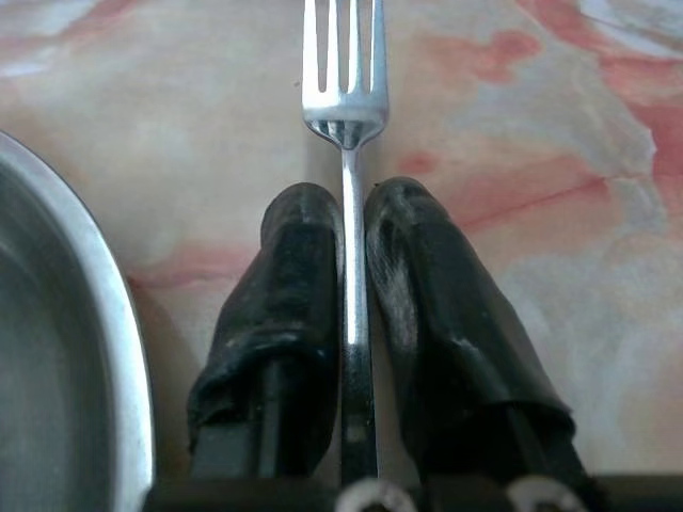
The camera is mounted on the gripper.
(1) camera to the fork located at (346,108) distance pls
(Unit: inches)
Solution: 4.8in
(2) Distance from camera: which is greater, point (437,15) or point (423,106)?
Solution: point (437,15)
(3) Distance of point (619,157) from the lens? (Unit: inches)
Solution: 5.7in
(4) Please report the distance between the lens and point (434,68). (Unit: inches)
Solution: 6.7in
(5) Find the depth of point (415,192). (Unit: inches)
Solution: 3.9in
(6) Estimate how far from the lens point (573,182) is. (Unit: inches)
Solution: 5.4in
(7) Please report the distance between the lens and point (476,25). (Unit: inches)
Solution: 7.3in
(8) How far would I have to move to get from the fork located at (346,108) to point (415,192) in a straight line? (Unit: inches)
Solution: 1.5in
